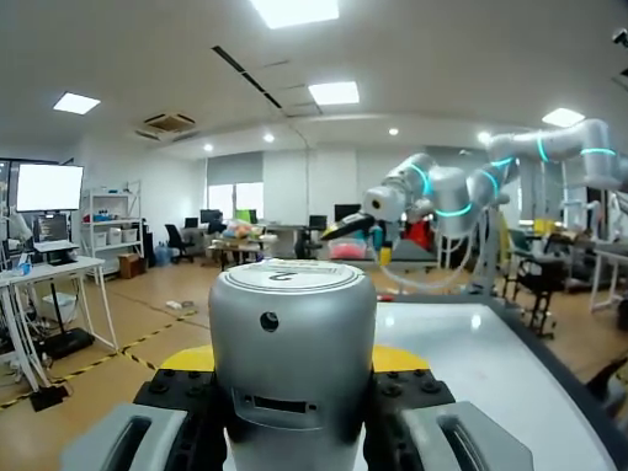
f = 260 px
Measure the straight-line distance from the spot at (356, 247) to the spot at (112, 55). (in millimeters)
2830mm

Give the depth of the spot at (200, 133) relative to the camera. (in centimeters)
424.2cm

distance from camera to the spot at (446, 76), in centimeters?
233.1cm

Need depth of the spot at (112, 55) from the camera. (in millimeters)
1454mm

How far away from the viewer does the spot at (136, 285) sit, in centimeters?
310.6cm

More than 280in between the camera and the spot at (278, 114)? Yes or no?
no

